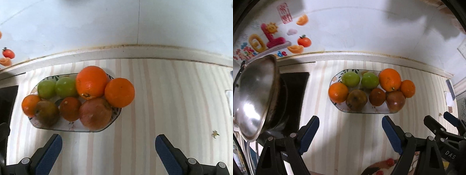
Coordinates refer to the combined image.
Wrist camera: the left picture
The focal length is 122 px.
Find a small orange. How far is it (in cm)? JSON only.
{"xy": [119, 91], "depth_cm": 23.1}
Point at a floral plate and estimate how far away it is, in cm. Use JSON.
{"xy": [116, 116], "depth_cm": 26.4}
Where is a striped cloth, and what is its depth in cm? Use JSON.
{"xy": [168, 105], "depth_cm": 28.4}
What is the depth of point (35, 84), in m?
0.362
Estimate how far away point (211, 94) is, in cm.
27.6
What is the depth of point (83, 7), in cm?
20.5
